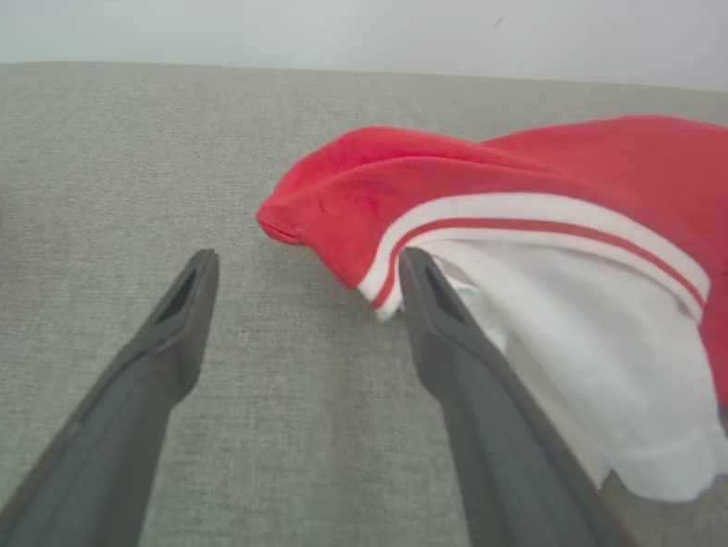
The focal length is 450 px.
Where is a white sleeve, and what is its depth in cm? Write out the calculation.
Location: (595, 335)
Edges: (529, 244), (706, 486)
Span in the image = sqrt((706 - 529)^2 + (486 - 244)^2) = 300 px
Real span ≈ 9.2 cm
Distance from the camera = focal length * real span / span in the image = 450 * 9.2 / 300 = 13.8 cm
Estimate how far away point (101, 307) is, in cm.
20.3
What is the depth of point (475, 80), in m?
0.361
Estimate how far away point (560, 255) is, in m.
0.154
